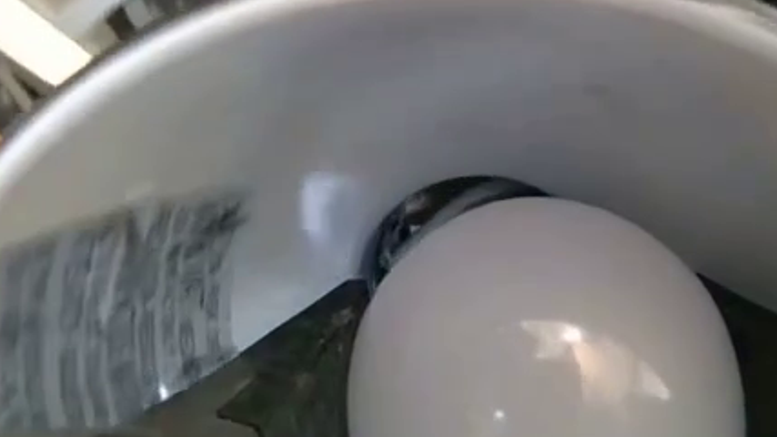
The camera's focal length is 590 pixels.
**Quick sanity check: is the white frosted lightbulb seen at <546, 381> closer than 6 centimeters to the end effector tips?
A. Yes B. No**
A

